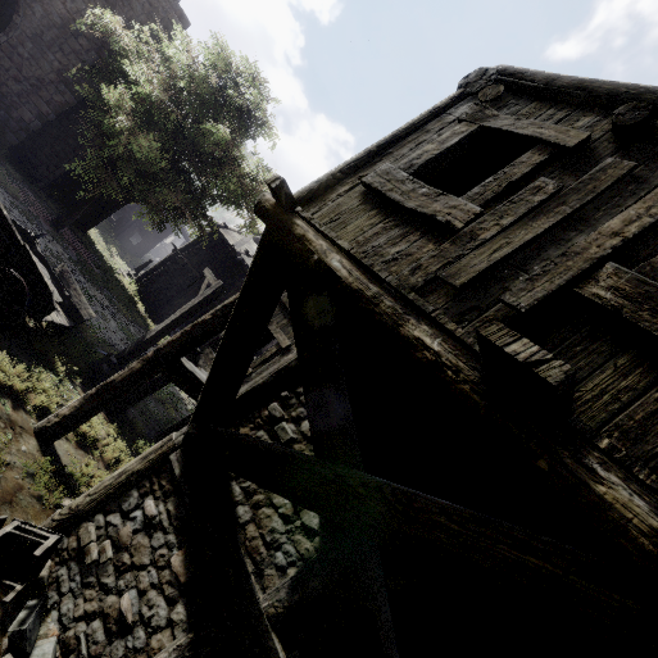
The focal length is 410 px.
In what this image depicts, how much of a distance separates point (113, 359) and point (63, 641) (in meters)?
7.69

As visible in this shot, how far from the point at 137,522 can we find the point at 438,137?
5685 millimetres

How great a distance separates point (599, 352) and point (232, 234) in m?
26.1

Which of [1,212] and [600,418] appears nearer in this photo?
[600,418]

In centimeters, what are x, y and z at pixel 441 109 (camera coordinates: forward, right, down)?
(462, 121, -236)

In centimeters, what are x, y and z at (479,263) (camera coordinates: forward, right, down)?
(298, 106, -46)

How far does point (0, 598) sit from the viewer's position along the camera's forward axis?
172 inches

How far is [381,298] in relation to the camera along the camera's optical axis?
2.99m

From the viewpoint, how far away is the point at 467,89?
4692 mm

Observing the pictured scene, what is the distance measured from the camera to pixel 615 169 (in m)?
3.19

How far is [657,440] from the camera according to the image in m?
1.95

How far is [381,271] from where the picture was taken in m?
3.16

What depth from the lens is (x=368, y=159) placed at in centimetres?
447

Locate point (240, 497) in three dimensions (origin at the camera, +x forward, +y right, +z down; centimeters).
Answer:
(484, -108, 205)

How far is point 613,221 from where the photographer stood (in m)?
2.85

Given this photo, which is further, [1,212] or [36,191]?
[36,191]

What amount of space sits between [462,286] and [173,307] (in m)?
24.2

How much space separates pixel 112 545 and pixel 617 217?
6.20m

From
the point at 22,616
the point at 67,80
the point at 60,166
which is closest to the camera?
the point at 22,616

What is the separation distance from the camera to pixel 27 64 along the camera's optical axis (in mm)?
18969

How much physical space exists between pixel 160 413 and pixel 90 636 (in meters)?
10.9

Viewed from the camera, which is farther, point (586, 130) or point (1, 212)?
point (1, 212)

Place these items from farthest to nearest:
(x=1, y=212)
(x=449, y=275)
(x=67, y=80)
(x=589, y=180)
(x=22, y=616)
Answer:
(x=67, y=80), (x=1, y=212), (x=22, y=616), (x=589, y=180), (x=449, y=275)
